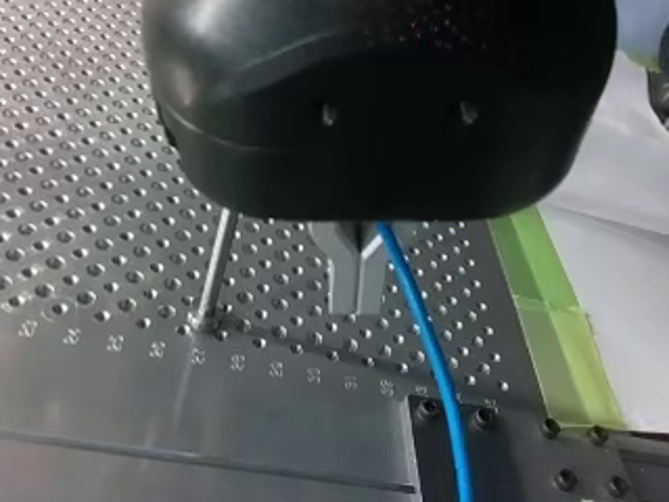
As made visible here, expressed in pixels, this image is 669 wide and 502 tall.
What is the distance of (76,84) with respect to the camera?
44.6cm

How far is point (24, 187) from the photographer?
0.358 meters

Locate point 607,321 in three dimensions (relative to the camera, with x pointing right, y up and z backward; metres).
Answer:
(0.182, -0.047, -0.432)

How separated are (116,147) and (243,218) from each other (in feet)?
0.322

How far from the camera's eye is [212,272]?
0.997 ft

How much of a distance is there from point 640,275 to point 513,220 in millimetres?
104

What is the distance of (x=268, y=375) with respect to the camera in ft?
1.034

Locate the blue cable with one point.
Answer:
(442, 367)

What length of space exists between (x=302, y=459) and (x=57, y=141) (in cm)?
25.3

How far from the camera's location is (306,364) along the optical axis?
0.327 metres

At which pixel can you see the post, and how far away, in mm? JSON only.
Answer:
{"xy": [216, 264], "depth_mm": 301}

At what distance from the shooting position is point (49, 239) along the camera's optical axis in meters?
0.335

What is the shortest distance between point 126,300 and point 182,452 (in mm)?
91

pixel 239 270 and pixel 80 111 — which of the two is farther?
pixel 80 111

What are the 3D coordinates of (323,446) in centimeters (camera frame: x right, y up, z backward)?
(-0.5, -9.2, -29.5)

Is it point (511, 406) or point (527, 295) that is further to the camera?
point (527, 295)

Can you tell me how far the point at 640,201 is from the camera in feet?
1.920

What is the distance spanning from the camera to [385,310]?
375 mm

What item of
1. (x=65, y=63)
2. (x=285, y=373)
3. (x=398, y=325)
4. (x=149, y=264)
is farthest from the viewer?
(x=65, y=63)
